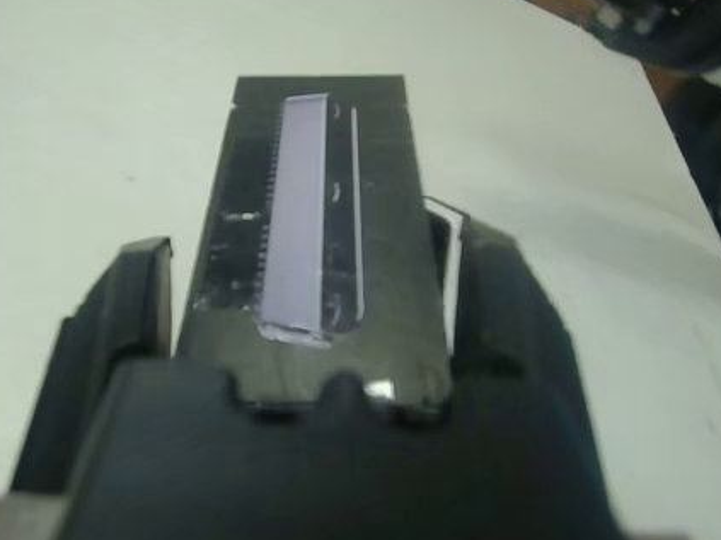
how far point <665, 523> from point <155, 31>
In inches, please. 14 inches
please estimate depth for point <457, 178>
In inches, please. 13 inches
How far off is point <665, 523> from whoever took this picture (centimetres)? 20 centimetres
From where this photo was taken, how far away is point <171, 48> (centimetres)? 31 centimetres
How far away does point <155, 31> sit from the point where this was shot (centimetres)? 31 centimetres
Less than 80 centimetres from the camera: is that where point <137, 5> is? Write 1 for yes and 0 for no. 1
